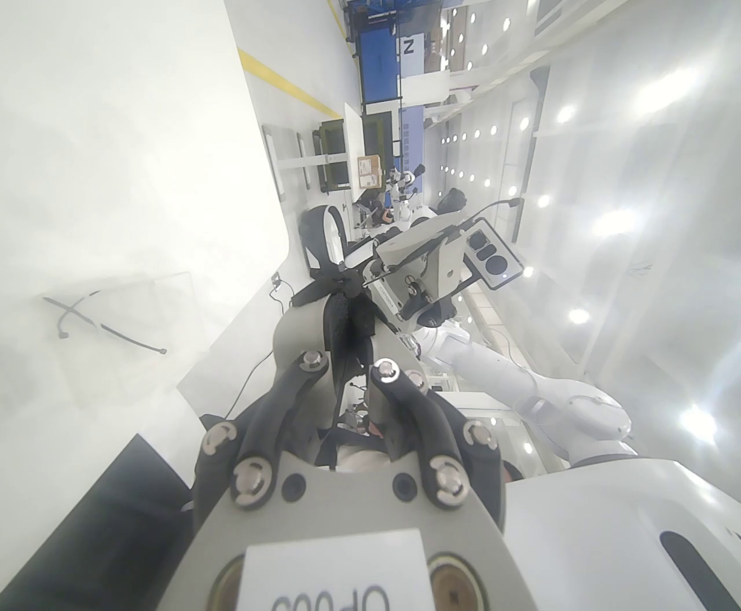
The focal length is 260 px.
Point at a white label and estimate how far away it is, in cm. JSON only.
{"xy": [377, 571], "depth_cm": 4.7}
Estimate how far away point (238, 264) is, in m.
0.406
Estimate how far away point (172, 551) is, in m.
0.508
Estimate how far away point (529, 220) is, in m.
4.744
